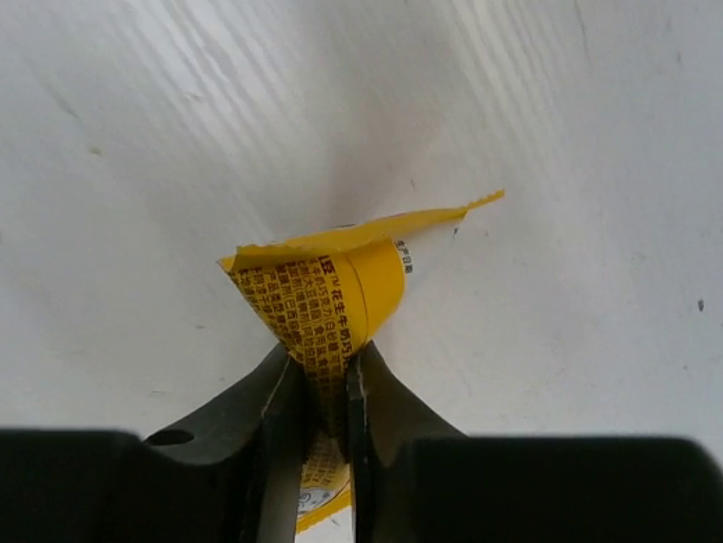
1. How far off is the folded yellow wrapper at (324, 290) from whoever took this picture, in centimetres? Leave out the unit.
12.0
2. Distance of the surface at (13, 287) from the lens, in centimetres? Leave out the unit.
17.6
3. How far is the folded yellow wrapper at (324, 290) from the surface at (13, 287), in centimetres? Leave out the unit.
12.1
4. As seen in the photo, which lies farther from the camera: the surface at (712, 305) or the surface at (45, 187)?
surface at (712, 305)
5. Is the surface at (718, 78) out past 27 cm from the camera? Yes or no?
No.
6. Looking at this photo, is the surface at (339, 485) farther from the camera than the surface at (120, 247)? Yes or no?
No.
